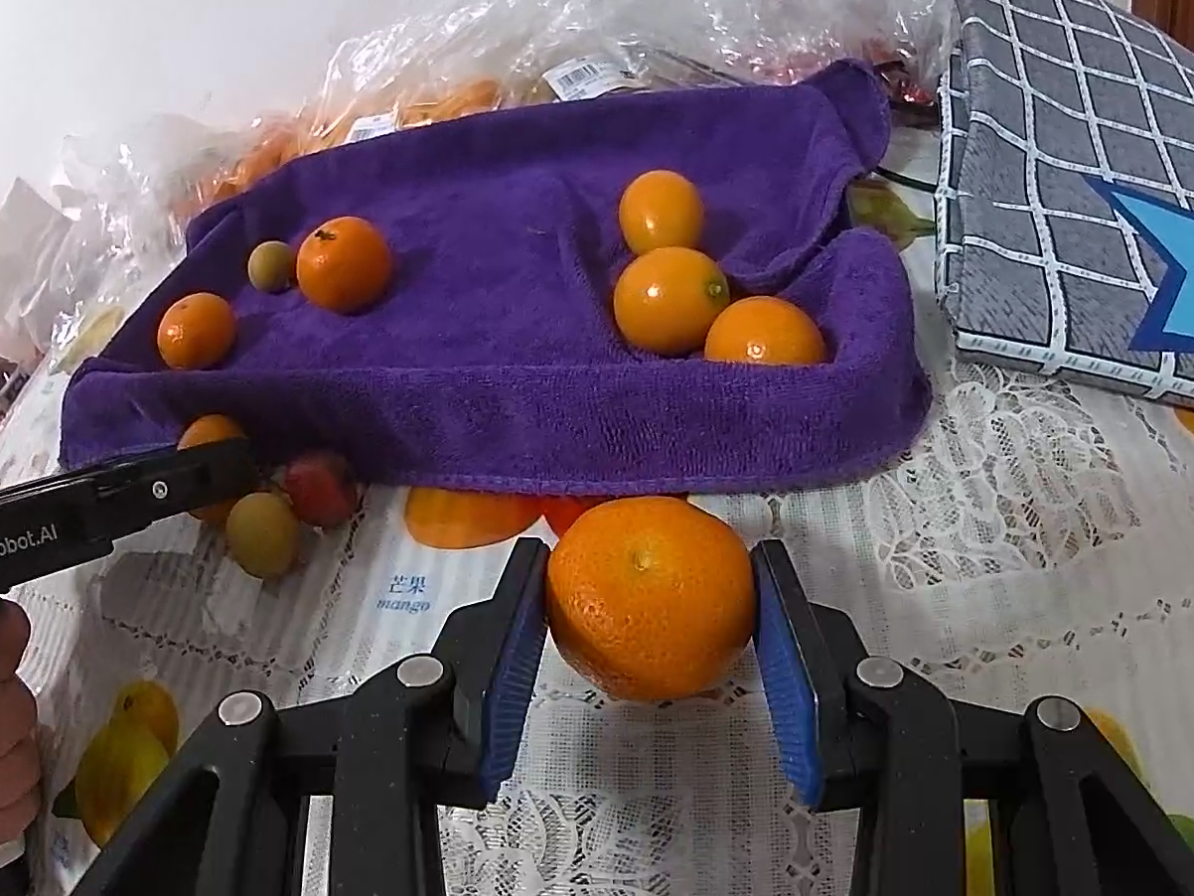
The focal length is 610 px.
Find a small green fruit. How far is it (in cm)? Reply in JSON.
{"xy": [263, 534], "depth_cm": 14.8}
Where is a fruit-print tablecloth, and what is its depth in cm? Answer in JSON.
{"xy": [1036, 569], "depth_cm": 12.3}
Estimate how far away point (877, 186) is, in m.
0.257
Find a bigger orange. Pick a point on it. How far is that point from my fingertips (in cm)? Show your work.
Where the fingertips would meet: at (654, 568), depth ≈ 12.9 cm
Bigger orange: at (651, 596), depth ≈ 9.8 cm
Ahead = object depth - fingertip depth = 9.8 - 12.9 = -3.1 cm
Right of the fingertips ≈ -0.1 cm
Down from the fingertips ≈ -0.4 cm
Total distance = √(ahead² + right² + down²) = √((-3.1)² + (-0.1)² + (-0.4)²) = 3.1 cm
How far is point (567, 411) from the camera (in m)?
0.146
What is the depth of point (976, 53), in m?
0.229
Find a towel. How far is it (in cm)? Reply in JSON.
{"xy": [539, 410], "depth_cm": 14.7}
